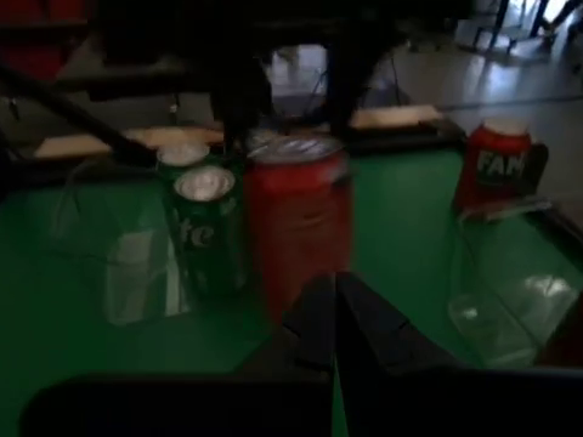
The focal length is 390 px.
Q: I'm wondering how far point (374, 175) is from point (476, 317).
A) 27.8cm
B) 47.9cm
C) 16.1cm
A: A) 27.8cm
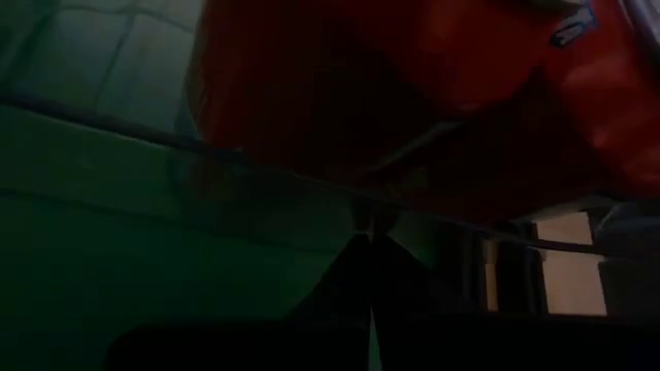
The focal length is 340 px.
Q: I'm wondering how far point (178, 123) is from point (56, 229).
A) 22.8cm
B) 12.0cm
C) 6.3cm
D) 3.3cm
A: C) 6.3cm
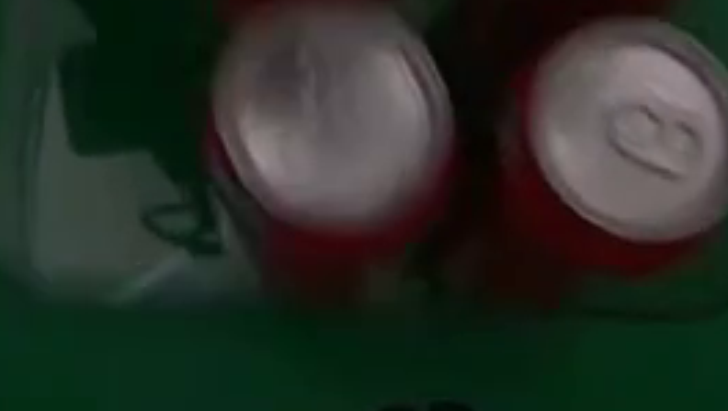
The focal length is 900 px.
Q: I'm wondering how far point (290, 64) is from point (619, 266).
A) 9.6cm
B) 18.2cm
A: A) 9.6cm
